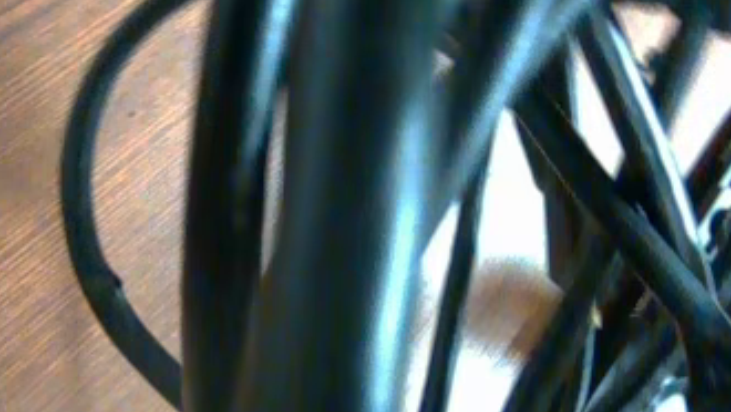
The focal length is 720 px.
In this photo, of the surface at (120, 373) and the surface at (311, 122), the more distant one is the surface at (120, 373).
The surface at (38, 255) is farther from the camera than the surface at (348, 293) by 22.6 cm.
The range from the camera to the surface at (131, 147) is 30.0 cm.
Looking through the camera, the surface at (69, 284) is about 28.3 cm away.
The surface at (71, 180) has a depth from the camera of 28.3 cm.
